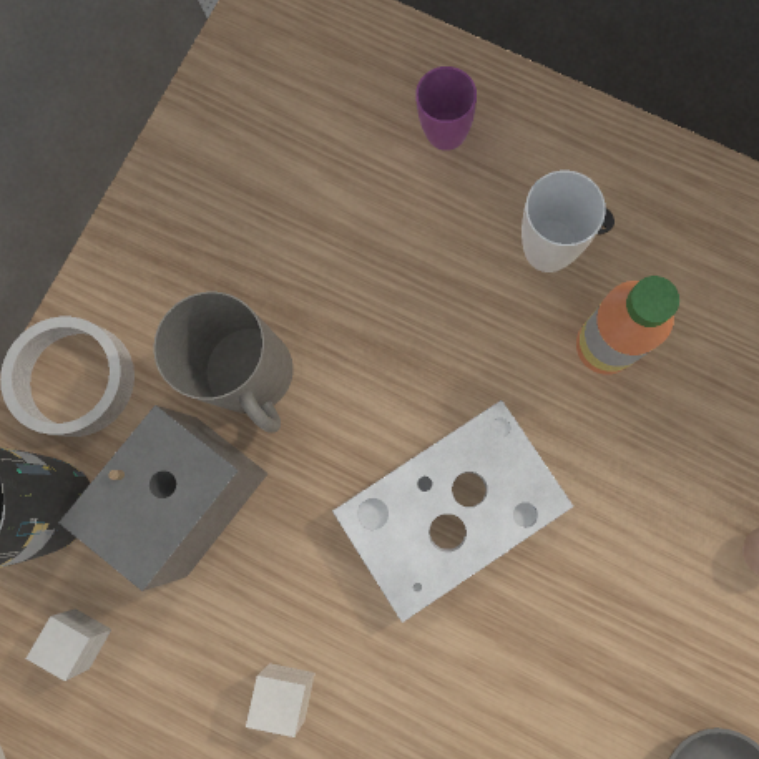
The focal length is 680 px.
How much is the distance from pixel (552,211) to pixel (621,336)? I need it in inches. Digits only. 6
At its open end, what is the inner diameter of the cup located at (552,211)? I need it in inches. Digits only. 2
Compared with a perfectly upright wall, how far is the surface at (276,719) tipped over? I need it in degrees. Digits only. 90
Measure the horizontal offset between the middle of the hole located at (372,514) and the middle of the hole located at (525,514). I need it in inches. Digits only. 4
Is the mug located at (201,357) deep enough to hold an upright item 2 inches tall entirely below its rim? Yes
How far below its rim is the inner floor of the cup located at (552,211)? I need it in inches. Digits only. 3
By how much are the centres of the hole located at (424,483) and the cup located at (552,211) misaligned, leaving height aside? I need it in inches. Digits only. 9
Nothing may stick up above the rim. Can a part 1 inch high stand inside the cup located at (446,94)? Yes
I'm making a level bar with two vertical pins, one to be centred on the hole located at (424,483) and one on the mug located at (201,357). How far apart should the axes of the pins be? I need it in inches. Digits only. 7
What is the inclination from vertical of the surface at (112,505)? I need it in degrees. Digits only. 90
